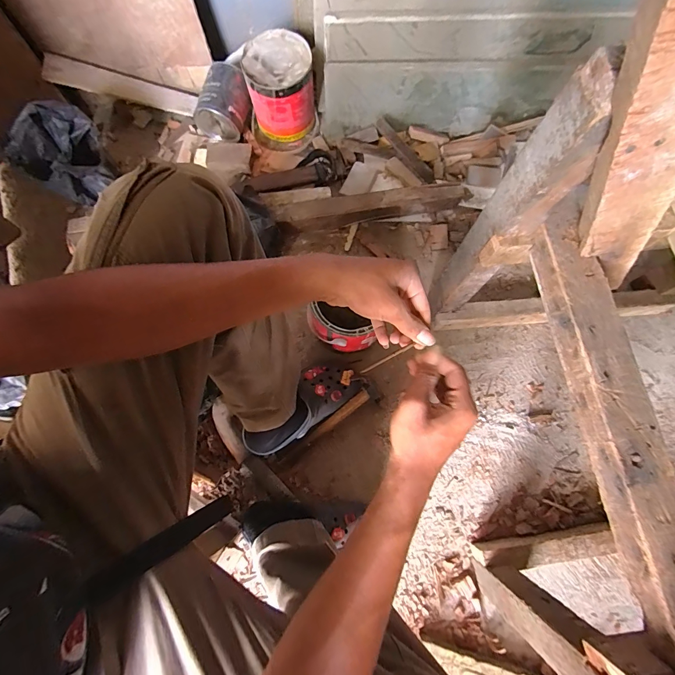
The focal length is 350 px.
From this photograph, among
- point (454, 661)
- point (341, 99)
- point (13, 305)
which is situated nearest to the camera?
point (13, 305)

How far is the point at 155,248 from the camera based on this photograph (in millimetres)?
328

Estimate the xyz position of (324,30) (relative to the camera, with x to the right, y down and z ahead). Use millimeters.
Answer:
(-28, -667, 764)

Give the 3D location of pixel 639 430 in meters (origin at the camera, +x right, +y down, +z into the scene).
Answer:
(0.317, 0.098, 0.370)

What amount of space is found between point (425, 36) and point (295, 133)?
0.350m

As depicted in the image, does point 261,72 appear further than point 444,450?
Yes

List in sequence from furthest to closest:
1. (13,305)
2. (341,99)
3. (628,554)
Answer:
1. (341,99)
2. (628,554)
3. (13,305)

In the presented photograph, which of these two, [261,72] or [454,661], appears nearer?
[454,661]

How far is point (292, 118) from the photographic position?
0.829 meters

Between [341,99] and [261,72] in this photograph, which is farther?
[341,99]

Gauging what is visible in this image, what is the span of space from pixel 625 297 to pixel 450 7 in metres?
0.716

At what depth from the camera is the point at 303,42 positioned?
76.7cm

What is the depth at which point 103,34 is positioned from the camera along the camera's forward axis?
0.778m

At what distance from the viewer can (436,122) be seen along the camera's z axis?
866 mm

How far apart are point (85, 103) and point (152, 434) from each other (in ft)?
3.113

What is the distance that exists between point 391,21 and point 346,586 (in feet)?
3.314

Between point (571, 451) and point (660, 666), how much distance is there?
437 mm

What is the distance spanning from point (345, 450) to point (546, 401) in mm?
436

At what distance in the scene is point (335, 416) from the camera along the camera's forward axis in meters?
0.697

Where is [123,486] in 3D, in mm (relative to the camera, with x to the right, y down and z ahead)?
(-220, 153, 361)

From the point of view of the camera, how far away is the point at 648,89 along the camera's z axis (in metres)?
0.219

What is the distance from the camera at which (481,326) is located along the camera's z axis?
0.769 meters

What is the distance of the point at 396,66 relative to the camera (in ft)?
2.622
